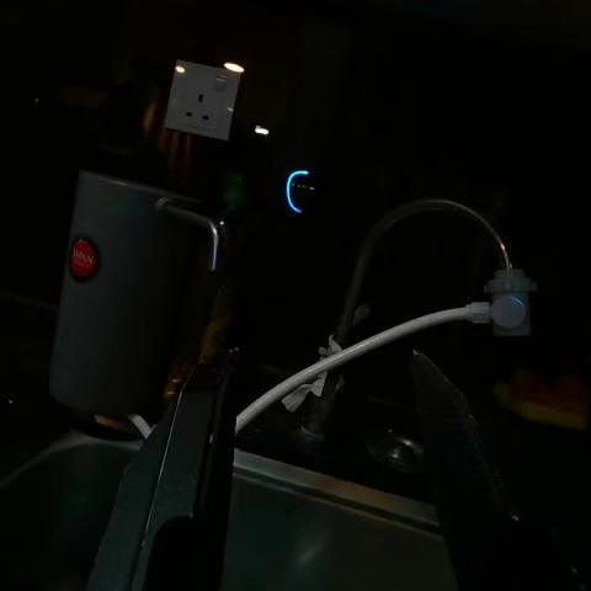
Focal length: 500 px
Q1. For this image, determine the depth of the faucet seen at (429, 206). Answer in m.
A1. The camera is 0.496 m from the faucet seen at (429, 206).

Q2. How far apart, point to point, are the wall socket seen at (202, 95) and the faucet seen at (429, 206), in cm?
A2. roughly 30.1 cm

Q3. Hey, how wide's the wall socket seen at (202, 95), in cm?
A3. I'd say 8.0 cm.

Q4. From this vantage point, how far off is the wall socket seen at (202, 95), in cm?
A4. The depth is 59.8 cm.

